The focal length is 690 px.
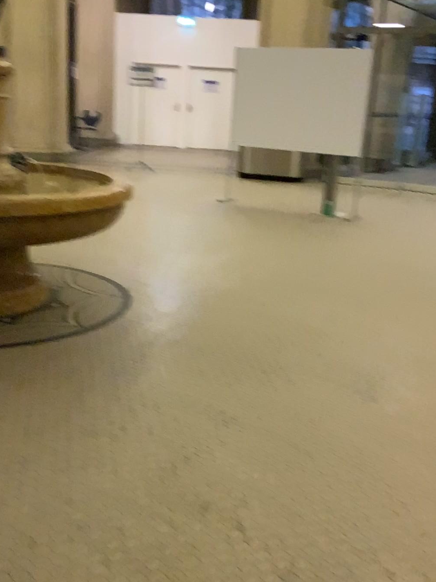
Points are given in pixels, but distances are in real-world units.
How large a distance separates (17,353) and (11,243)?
597mm

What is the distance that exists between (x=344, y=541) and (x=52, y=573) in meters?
0.92

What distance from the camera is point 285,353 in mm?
3856

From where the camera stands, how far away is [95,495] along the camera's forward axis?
2.38 metres

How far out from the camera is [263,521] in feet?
7.55

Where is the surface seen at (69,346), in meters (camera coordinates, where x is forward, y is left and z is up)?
(3.79, 0.82, -0.31)

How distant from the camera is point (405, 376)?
12.0 feet

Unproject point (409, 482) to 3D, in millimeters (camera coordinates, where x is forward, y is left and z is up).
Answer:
(2596, -721, -723)

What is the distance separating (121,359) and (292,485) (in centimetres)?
141

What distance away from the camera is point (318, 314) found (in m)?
4.57

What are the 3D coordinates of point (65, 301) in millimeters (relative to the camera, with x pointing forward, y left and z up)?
(4462, 987, -68)

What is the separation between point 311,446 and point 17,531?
4.00 feet

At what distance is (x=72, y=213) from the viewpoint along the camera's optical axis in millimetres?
3784

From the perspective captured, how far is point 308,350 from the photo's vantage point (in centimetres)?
393

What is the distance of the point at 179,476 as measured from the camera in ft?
8.34

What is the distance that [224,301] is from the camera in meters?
4.70
